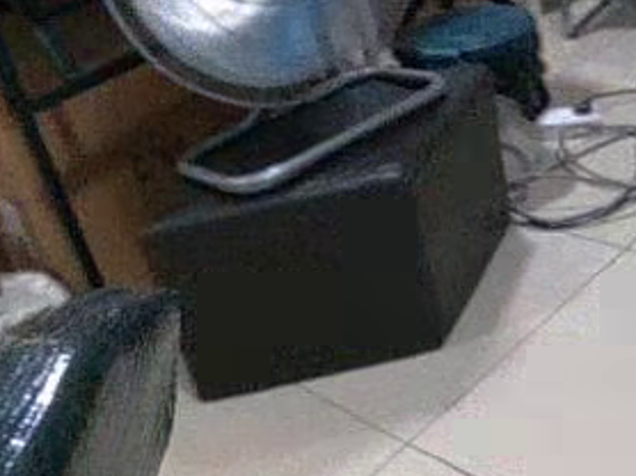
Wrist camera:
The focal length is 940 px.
The depth of point (168, 360) is 0.11 m.
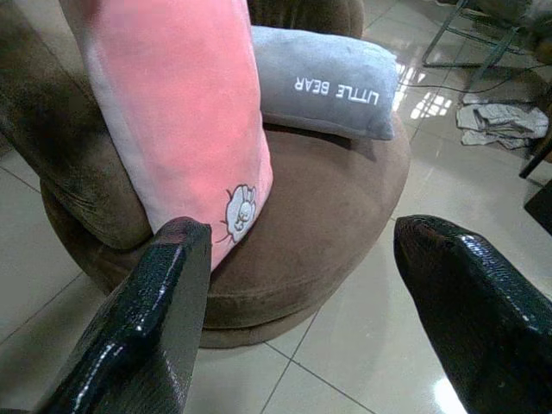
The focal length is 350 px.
The depth of point (287, 90) is 0.59 m.
